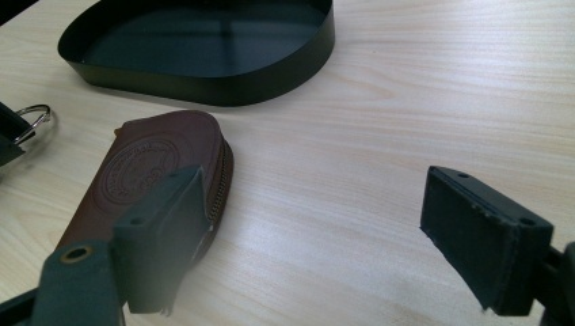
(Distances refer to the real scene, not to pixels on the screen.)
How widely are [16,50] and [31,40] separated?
24 millimetres

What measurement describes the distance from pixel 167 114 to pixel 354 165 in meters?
0.130

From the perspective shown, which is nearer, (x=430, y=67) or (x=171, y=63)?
(x=430, y=67)

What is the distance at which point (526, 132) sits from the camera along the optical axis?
16.8cm

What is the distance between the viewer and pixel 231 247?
6.45 inches

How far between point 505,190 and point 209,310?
0.163 meters

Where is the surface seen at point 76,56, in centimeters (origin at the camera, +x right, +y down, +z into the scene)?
(-23.2, -11.7, 32.3)

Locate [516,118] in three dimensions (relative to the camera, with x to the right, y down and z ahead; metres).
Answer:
(0.136, -0.026, 0.174)

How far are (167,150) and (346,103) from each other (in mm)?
124

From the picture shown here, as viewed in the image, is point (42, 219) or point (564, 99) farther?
point (42, 219)

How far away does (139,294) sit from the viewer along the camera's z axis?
0.224ft

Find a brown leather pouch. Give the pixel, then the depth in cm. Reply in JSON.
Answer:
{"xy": [143, 169], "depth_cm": 17.5}

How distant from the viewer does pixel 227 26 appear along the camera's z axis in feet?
0.991

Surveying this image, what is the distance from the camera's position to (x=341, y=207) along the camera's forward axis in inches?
6.46

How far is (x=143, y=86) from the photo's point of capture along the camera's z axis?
0.255m

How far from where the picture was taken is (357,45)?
0.802 ft

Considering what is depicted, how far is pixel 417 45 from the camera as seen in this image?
0.230 metres

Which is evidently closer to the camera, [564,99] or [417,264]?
[417,264]
